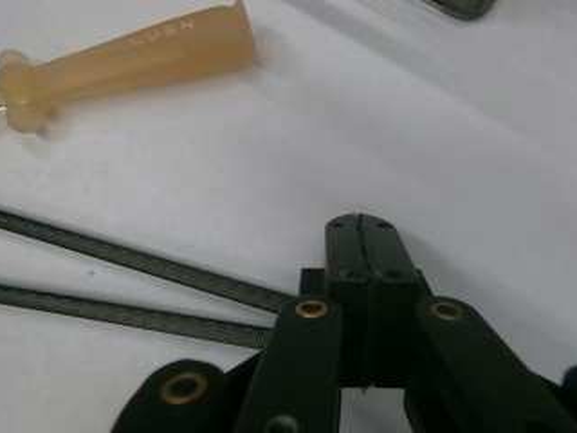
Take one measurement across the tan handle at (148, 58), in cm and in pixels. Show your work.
True size: about 7.8 cm
Edges: (0, 95), (251, 33)
Size in pixels = sqrt((251 - 0)^2 + (95 - 33)^2) = 259 px
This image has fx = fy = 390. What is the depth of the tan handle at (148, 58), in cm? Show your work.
Distance from the camera = focal length * true size / size in pixels = 390 * 7.8 / 259 = 11.7 cm
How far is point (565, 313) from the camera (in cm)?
10.8
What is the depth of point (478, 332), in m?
0.064
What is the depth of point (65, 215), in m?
0.114
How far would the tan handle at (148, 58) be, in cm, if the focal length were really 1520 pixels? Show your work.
Distance from the camera = focal length * true size / size in pixels = 1520 * 7.8 / 259 = 45.8 cm
